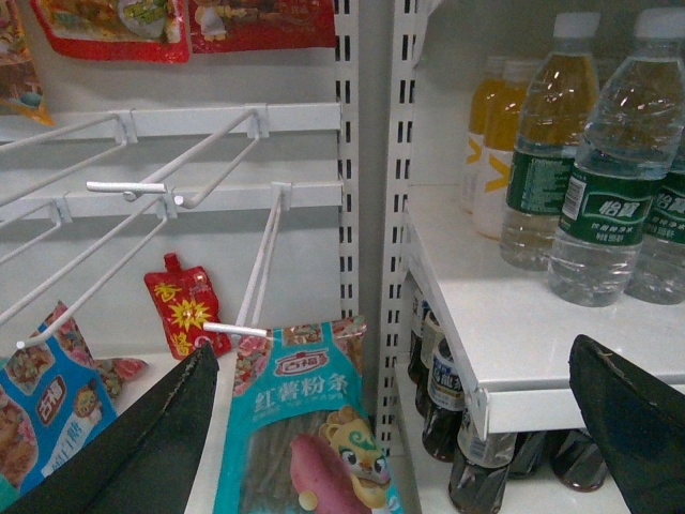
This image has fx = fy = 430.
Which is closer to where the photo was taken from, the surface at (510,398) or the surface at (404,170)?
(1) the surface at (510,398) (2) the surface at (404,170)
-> (1)
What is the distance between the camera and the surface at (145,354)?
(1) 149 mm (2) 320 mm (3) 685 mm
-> (3)
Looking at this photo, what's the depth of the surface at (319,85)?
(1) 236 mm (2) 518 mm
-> (2)
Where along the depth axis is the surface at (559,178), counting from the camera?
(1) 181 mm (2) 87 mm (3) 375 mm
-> (3)
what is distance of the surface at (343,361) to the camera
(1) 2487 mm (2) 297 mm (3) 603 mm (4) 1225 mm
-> (3)
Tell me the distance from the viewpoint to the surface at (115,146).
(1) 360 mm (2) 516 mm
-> (2)
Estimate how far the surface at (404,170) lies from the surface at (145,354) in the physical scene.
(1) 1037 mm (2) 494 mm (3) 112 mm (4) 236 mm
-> (2)
